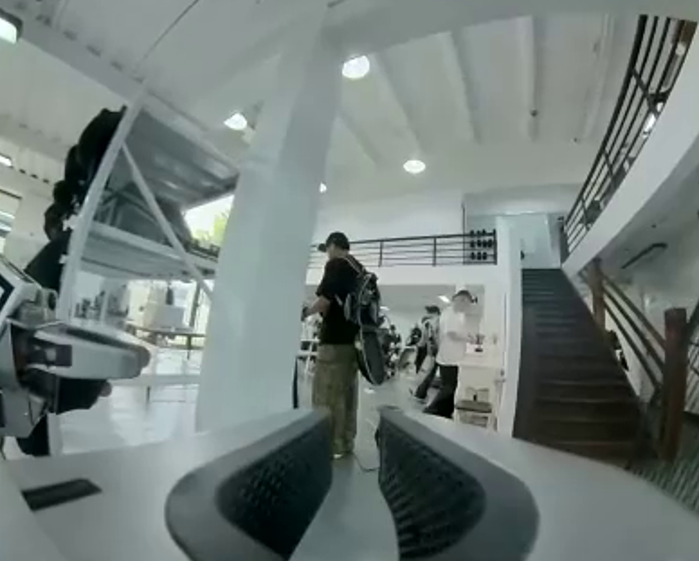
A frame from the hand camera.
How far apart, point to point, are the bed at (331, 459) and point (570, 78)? Can't see any bed
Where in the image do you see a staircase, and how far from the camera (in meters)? (575, 343), 2.98 metres
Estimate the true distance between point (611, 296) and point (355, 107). 5.85 metres
